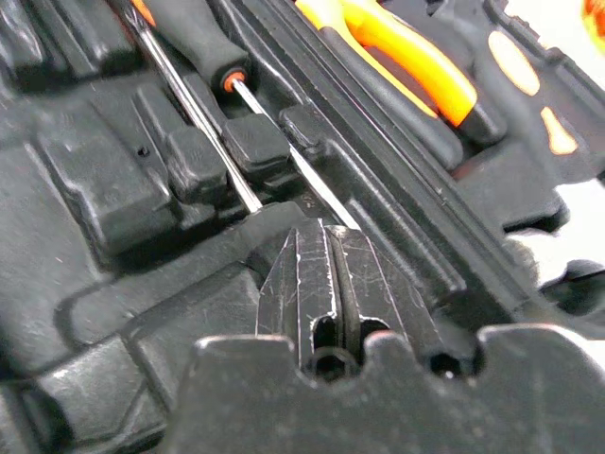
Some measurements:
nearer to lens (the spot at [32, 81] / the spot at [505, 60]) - the spot at [32, 81]
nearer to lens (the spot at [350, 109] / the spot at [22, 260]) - the spot at [22, 260]
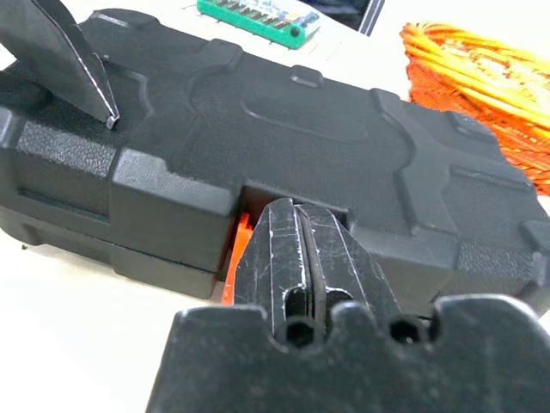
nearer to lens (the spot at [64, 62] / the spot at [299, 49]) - the spot at [64, 62]
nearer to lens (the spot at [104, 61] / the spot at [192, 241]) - the spot at [192, 241]
